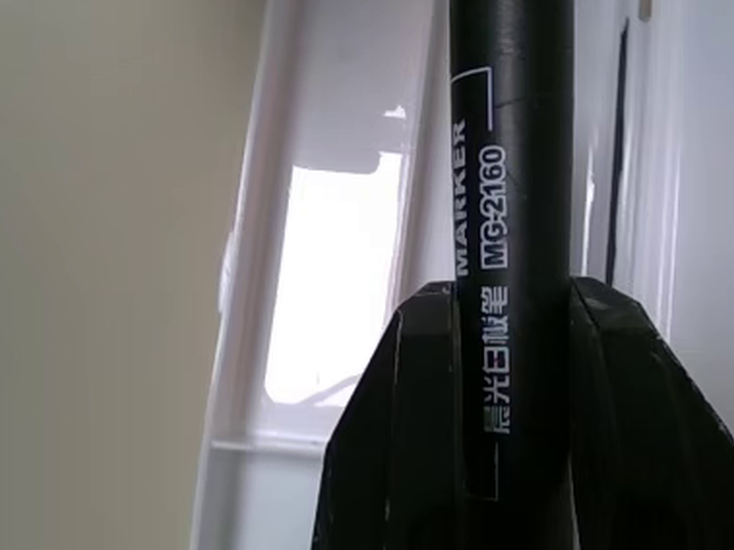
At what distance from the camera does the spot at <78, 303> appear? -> 18 centimeters
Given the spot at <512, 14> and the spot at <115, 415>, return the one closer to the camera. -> the spot at <512, 14>
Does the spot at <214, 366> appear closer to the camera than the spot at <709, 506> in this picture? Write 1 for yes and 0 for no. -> 0
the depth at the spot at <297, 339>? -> 18 centimeters
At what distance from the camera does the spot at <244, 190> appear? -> 18 centimeters
